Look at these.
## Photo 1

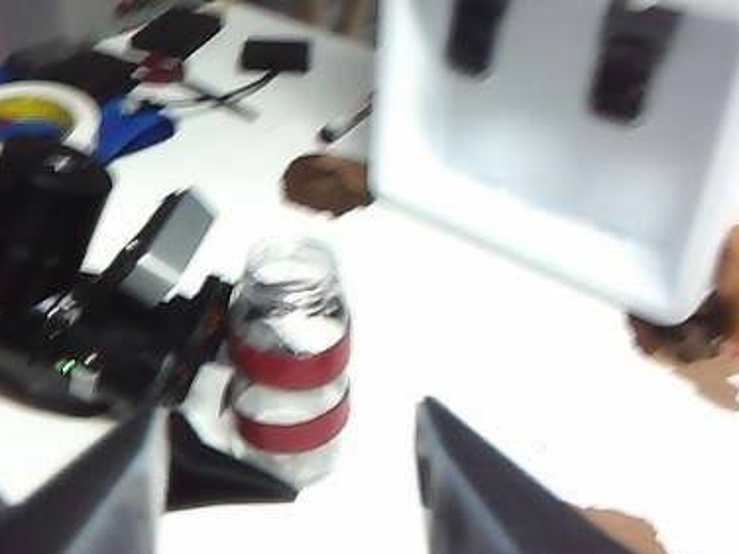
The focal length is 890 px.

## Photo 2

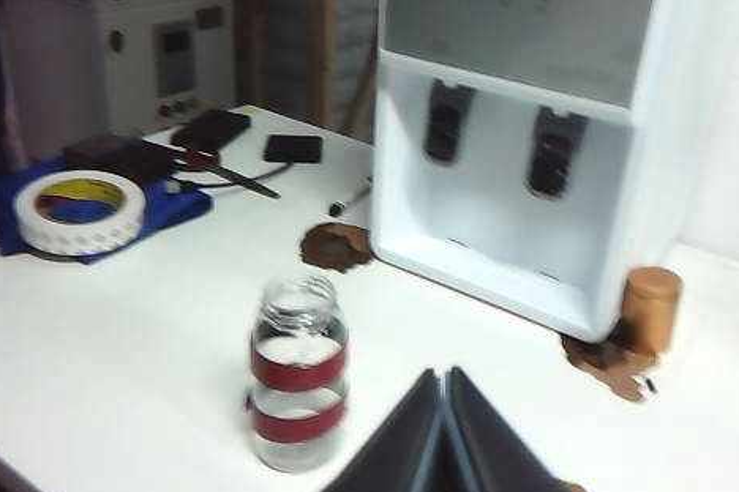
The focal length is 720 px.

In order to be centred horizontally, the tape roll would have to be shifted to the right.
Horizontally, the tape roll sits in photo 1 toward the left.
